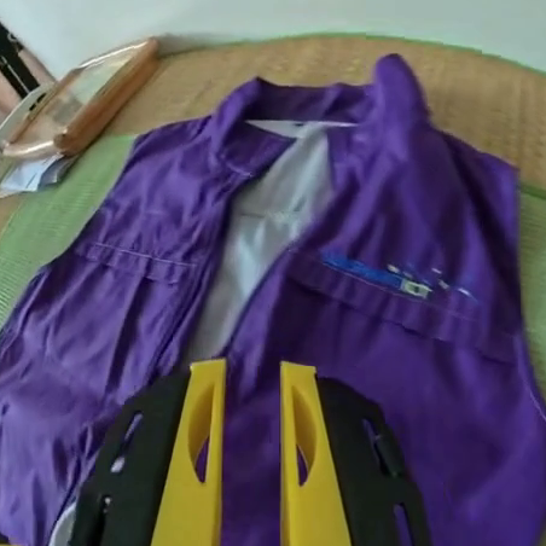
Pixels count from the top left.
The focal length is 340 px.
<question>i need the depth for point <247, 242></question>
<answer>Approx. 36.8 centimetres.</answer>
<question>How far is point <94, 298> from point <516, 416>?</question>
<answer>Approx. 46.4 centimetres.</answer>
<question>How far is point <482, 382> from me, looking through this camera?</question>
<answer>Approx. 23.1 centimetres.</answer>
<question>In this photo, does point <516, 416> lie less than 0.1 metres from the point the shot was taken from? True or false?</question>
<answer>False.</answer>
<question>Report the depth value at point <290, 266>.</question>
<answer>Approx. 30.2 centimetres.</answer>
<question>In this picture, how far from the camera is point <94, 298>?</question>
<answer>Approx. 39.6 centimetres.</answer>
